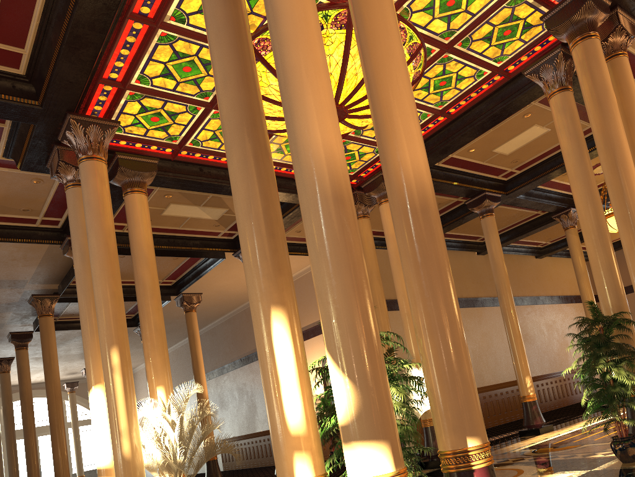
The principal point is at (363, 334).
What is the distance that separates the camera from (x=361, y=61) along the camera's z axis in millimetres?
4199

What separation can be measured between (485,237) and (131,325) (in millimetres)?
13063

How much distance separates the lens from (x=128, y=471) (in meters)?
6.71

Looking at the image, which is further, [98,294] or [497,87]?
[497,87]

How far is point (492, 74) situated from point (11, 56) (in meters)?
6.71

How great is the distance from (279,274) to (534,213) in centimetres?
1431

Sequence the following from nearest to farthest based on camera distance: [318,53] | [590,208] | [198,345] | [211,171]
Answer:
[318,53]
[590,208]
[211,171]
[198,345]

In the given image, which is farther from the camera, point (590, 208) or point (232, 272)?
point (232, 272)

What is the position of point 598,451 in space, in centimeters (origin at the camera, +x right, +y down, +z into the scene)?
(366, 178, 821)

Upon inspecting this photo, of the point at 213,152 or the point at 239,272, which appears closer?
the point at 213,152

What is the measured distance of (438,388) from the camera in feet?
12.2

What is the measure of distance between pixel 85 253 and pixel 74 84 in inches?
89.1

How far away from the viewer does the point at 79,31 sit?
5.84 meters

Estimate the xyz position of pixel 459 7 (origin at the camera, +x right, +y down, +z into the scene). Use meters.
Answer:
(1.24, -4.27, 7.03)

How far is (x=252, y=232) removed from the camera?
3975 millimetres

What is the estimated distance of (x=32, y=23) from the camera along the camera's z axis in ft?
19.6

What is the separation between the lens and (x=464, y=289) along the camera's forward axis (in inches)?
716

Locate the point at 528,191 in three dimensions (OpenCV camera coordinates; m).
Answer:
(4.38, -3.77, 14.22)

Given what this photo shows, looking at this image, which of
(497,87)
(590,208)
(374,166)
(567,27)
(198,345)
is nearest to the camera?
(567,27)

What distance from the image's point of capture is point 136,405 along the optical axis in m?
7.00

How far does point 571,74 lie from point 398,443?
23.8ft

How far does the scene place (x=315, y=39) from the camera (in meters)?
3.55

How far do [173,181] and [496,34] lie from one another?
5.73 meters
